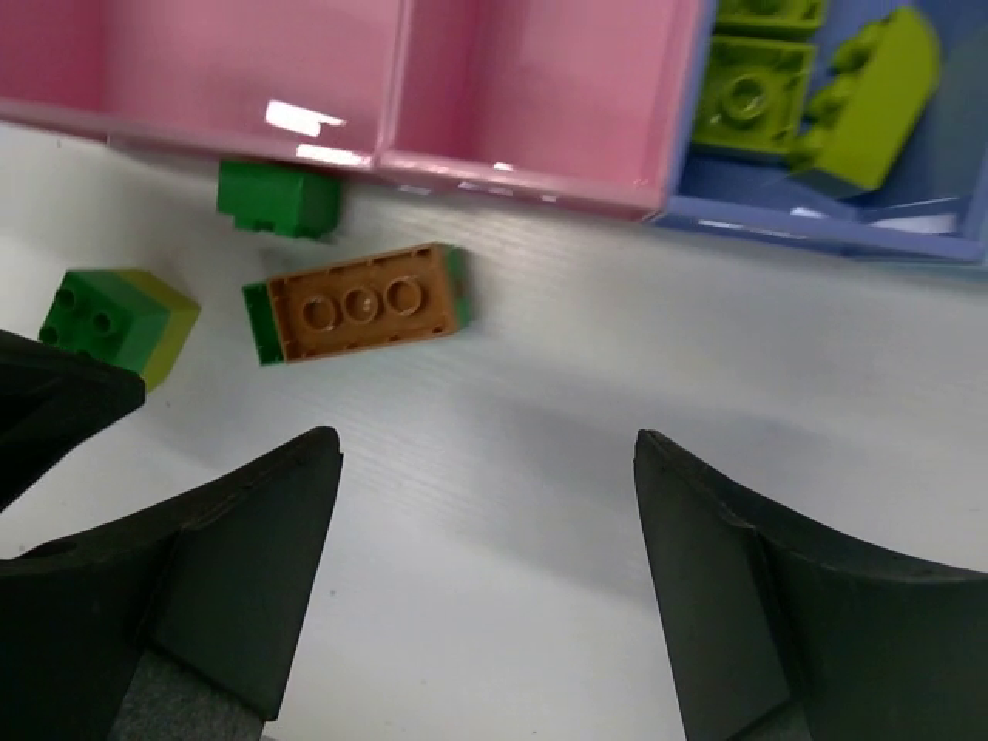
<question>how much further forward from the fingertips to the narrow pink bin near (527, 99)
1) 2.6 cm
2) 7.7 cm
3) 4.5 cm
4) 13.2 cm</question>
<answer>4) 13.2 cm</answer>
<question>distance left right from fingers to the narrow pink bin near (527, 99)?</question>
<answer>1.2 cm right</answer>
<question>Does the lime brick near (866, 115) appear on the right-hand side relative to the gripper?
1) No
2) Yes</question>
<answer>2) Yes</answer>
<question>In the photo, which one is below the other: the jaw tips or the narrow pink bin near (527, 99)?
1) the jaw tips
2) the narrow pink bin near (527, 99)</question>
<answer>1) the jaw tips</answer>
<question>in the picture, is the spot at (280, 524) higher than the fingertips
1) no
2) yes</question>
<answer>1) no</answer>
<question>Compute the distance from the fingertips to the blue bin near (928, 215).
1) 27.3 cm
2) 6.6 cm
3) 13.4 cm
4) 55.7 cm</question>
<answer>3) 13.4 cm</answer>
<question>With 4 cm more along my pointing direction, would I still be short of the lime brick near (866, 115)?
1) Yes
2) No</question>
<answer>1) Yes</answer>
